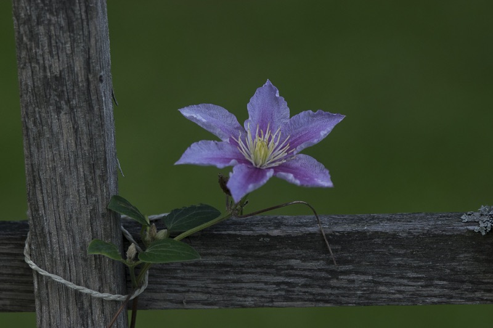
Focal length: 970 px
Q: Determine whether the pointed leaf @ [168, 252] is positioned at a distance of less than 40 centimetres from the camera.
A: No
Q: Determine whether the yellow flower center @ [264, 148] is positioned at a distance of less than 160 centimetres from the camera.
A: Yes
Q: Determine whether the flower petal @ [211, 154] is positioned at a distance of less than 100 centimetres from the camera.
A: Yes
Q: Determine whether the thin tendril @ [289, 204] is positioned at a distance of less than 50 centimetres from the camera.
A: No
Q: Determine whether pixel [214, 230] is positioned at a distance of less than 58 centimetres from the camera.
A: No
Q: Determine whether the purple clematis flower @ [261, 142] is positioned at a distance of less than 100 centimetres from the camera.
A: Yes
